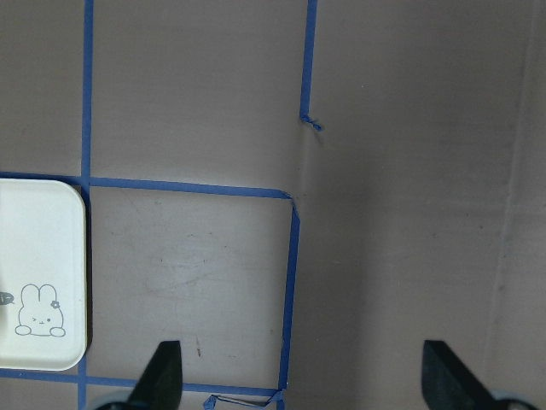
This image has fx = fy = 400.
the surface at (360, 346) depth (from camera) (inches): 18.5
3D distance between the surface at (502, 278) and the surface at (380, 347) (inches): 6.4
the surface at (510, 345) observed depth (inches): 18.5
